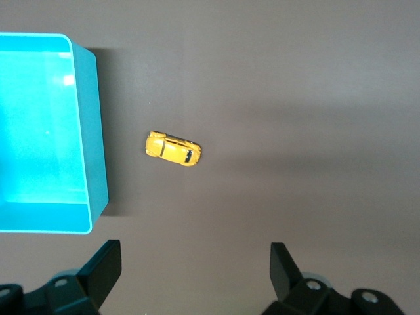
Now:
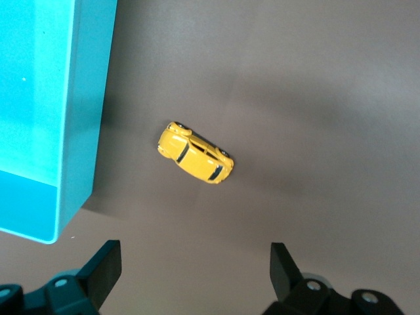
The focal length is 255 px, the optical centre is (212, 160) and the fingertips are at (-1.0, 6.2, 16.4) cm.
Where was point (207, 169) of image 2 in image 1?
[182, 155]
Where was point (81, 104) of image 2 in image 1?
[89, 141]
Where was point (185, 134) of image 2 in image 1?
[161, 136]
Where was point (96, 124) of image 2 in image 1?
[101, 151]
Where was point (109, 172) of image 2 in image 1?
[117, 181]
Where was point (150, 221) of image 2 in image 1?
[155, 210]
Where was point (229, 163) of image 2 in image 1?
[196, 148]
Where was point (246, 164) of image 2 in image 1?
[210, 147]
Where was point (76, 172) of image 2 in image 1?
[95, 185]
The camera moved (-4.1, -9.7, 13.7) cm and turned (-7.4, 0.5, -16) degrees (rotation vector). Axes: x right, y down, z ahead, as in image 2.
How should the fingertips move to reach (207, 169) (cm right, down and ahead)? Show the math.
In image 1: (182, 155)
Lens distortion: small
Without the rotation = (182, 155) rotated by (7.4, -0.5, 16) degrees = (187, 114)
Parallax in y = 114 - 169 = -55 px
Pixels from centre = 114 - 160 = -46 px
Depth = (focal length * move down - pixels from centre * move ahead) / parallax = (255 * (-9.7) - (-46) * 13.7) / (-55) = (-2473.5 - (-630.2)) / (-55) = -1843.3 / (-55) = 33.5 cm
Right of the camera = (x - centre x) * depth / focal length = (207 - 212) * 33.5 / 255 = -0.7 cm
Down from the camera = (y - centre y) * depth / focal length = (169 - 160) * 33.5 / 255 = 1.2 cm
Offset = (right, down, depth) - fingertips = (-0.7, 1.2, 33.5) - (-1.0, 6.2, 16.4) = (0.3, -5.0, 17.1) cm
Would closing now pinch that exact spot? no
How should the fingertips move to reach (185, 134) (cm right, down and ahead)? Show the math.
In image 1: (161, 136)
Lens distortion: small
Without the rotation = (161, 136) rotated by (7.4, -0.5, 16) degrees = (171, 89)
Parallax in y = 89 - 134 = -45 px
Pixels from centre = 89 - 160 = -71 px
Depth = (focal length * move down - pixels from centre * move ahead) / parallax = (255 * (-9.7) - (-71) * 13.7) / (-45) = (-2473.5 - (-972.7)) / (-45) = -1500.8 / (-45) = 33.4 cm
Right of the camera = (x - centre x) * depth / focal length = (185 - 212) * 33.4 / 255 = -3.5 cm
Down from the camera = (y - centre y) * depth / focal length = (134 - 160) * 33.4 / 255 = -3.4 cm
Offset = (right, down, depth) - fingertips = (-3.5, -3.4, 33.4) - (-1.0, 6.2, 16.4) = (-2.5, -9.6, 17.0) cm
Would closing now pinch that exact spot? no
